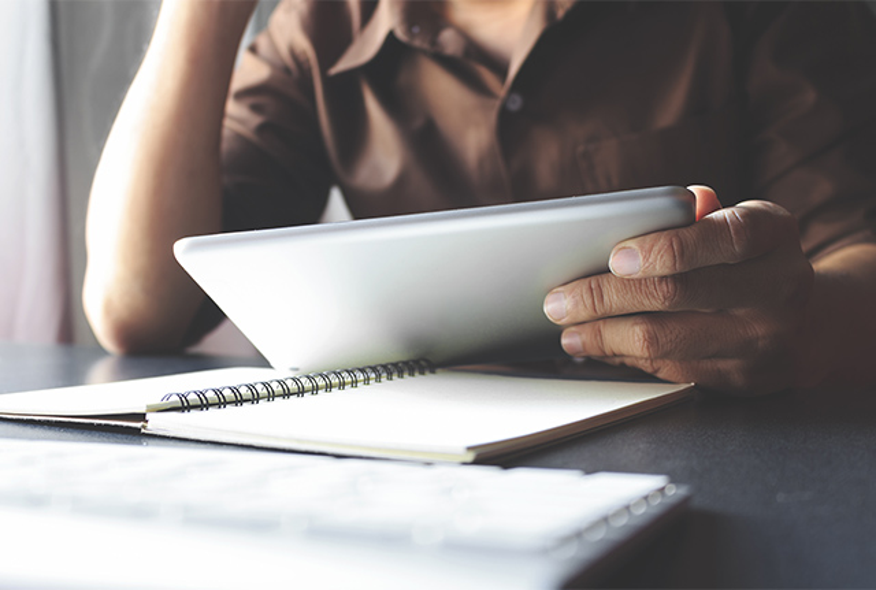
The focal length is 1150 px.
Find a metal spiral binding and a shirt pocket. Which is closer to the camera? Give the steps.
Metal spiral binding: at (296, 386), depth ≈ 46.2 cm
Shirt pocket: at (671, 158), depth ≈ 86.7 cm
Depths: 46.2 < 86.7
Closer: metal spiral binding
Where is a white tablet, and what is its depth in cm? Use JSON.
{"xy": [418, 277], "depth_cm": 46.7}
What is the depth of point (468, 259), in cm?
45.2
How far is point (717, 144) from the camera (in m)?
0.86
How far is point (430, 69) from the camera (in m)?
0.91
